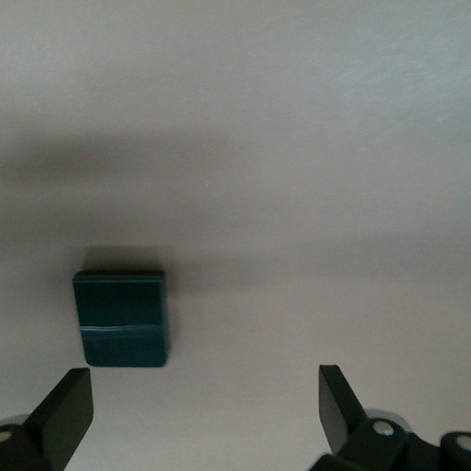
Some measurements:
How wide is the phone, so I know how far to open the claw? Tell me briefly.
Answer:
Measured across, the phone comes to 70 mm.
